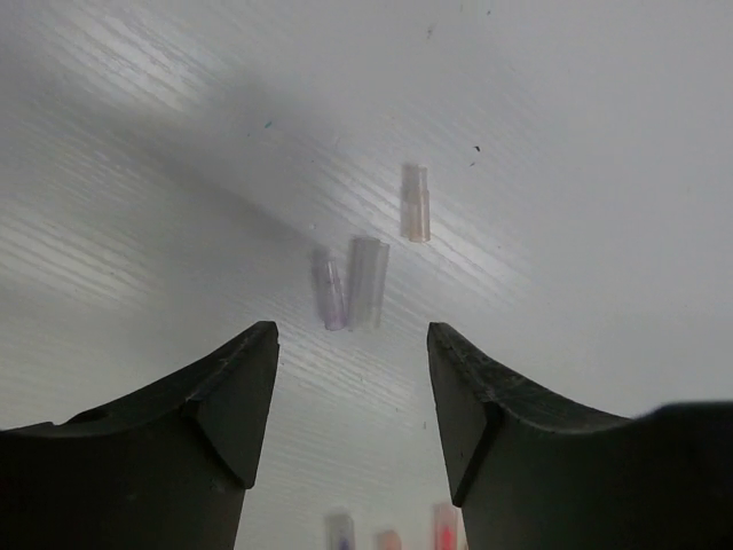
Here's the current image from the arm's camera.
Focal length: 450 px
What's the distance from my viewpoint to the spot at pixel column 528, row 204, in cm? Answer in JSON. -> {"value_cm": 22.4}
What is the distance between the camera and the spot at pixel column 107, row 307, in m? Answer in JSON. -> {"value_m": 0.176}
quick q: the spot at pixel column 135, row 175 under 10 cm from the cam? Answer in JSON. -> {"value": false}
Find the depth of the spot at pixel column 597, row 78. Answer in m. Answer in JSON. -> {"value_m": 0.215}
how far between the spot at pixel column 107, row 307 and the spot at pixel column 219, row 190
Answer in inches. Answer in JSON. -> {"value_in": 2.5}
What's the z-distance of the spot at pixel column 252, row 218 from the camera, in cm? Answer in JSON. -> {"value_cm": 18.4}
